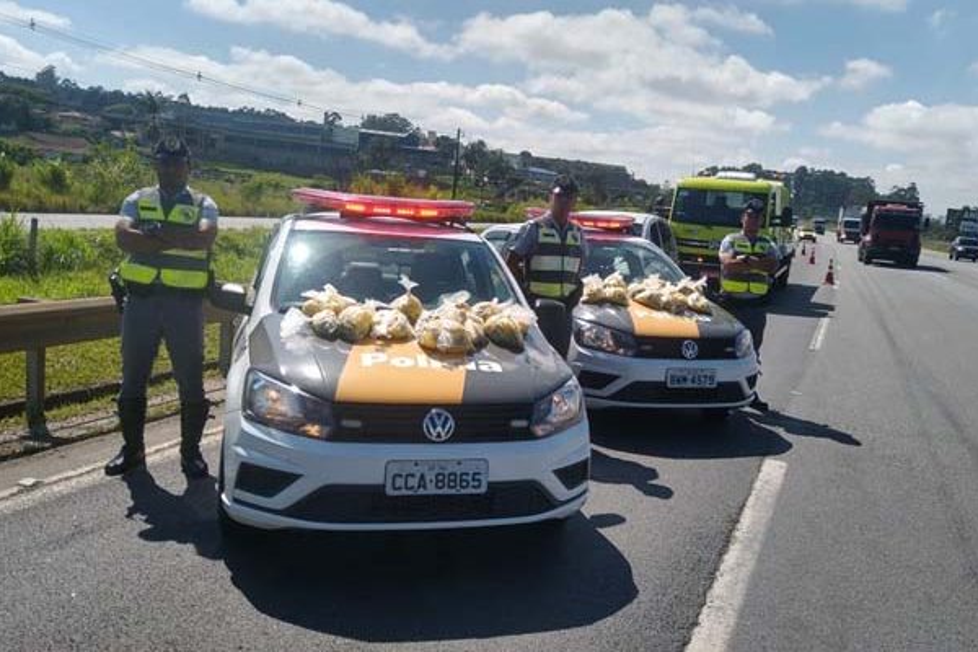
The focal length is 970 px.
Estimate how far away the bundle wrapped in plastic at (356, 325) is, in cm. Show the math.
Opposite edges: (356, 303), (356, 342)
Real span: about 19.3 cm
Span in the image = 342 - 303 = 39 px
Depth = focal length * real span / span in the image = 970 * 19.3 / 39 = 480.0 cm
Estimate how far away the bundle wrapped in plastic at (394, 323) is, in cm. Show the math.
Opposite edges: (370, 333), (413, 333)
Real span: about 22.0 cm
Span in the image = 413 - 370 = 43 px
Depth = focal length * real span / span in the image = 970 * 22.0 / 43 = 496.3 cm
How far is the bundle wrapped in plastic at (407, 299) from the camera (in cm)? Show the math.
Opposite edges: (403, 274), (413, 326)
Real span: about 27.8 cm
Span in the image = sqrt((413 - 403)^2 + (326 - 274)^2) = 53 px
Depth = focal length * real span / span in the image = 970 * 27.8 / 53 = 508.8 cm
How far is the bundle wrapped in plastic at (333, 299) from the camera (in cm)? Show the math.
Opposite edges: (301, 303), (358, 301)
Real span: about 28.9 cm
Span in the image = sqrt((358 - 301)^2 + (303 - 301)^2) = 57 px
Depth = focal length * real span / span in the image = 970 * 28.9 / 57 = 491.8 cm
